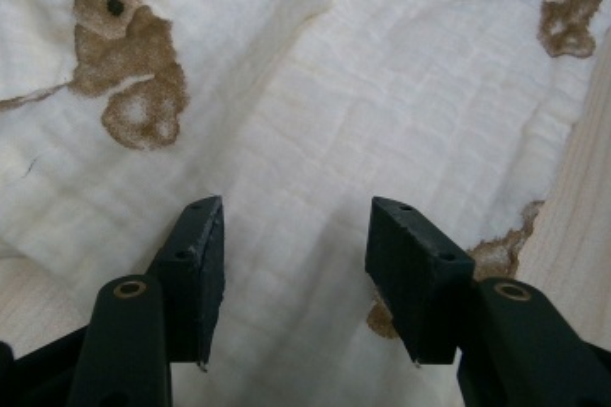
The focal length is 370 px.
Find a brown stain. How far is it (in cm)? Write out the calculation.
Position in the image: (566, 38)
Edges: (540, 28), (588, 28)
Size in pixels = 588 - 540 = 48 px
True size ≈ 2.1 cm
Depth = focal length × true size / size in pixels = 370 × 2.1 / 48 = 16.2 cm
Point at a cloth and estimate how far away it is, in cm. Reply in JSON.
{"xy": [406, 100], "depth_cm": 13.9}
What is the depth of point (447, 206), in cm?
12.4
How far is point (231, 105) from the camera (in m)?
0.12
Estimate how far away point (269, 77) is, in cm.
13.9
